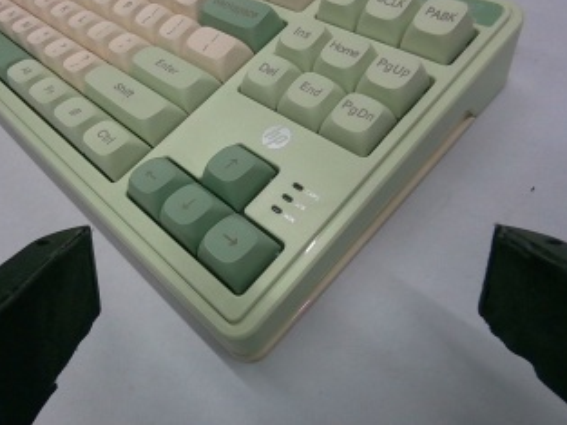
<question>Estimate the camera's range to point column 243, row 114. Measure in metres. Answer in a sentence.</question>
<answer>In this image, the depth of point column 243, row 114 is roughly 0.140 metres.</answer>
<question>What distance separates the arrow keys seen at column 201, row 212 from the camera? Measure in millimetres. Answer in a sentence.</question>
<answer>Measured from the camera, the arrow keys seen at column 201, row 212 is 115 millimetres away.</answer>
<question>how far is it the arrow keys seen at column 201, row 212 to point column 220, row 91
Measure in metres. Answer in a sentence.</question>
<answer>The estimated distance from point column 220, row 91 to the arrow keys seen at column 201, row 212 is 0.056 metres.</answer>
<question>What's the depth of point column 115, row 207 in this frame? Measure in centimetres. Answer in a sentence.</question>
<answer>In this image, the depth of point column 115, row 207 is roughly 12.9 centimetres.</answer>
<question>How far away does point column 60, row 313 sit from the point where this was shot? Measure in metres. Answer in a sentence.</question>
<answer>The range from the camera to point column 60, row 313 is 0.073 metres.</answer>
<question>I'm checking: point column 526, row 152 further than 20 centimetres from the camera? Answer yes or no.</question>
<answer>no</answer>
